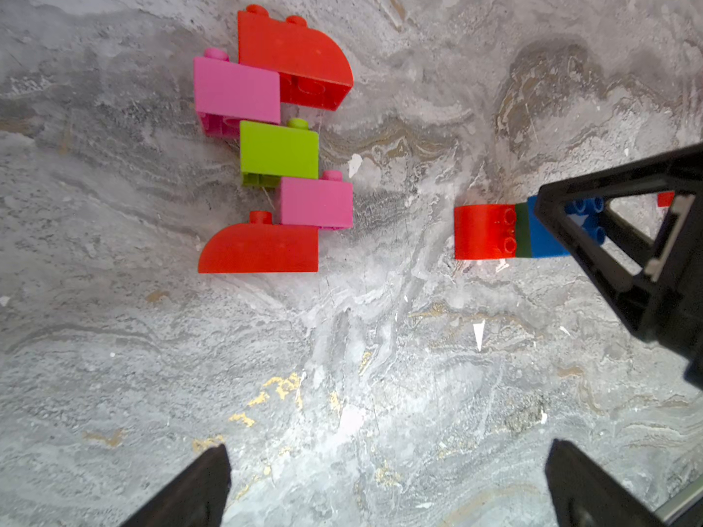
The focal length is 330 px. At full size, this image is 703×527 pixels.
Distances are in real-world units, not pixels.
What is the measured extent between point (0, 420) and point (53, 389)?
0.063ft

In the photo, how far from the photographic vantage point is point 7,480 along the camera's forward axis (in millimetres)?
149

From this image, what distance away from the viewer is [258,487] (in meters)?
0.178

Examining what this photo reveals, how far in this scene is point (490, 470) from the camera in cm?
22.3

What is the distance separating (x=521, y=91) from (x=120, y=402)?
0.282 m

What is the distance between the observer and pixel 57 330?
0.152 meters

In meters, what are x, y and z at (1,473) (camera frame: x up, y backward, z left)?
(-0.080, -0.149, 0.141)

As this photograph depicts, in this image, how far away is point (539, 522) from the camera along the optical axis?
240 millimetres

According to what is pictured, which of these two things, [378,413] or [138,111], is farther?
[378,413]

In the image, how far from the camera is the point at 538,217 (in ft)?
0.516

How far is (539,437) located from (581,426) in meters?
0.047

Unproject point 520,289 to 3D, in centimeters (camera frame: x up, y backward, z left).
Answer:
(-1.8, -22.4, -12.2)

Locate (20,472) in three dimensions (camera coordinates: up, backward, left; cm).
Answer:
(-8.1, -15.1, 13.5)

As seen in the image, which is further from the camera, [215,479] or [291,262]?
[291,262]

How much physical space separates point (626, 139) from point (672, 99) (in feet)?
0.240

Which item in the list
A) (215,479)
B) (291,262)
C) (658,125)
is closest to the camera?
(215,479)

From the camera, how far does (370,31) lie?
18.5 cm

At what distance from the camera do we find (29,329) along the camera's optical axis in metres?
0.150

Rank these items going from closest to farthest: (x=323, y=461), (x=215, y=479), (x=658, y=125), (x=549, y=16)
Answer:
(x=215, y=479) → (x=323, y=461) → (x=549, y=16) → (x=658, y=125)

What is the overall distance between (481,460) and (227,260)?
20.9 cm

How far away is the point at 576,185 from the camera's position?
0.143 meters

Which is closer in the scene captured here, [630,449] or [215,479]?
[215,479]

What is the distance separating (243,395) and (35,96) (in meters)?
0.145
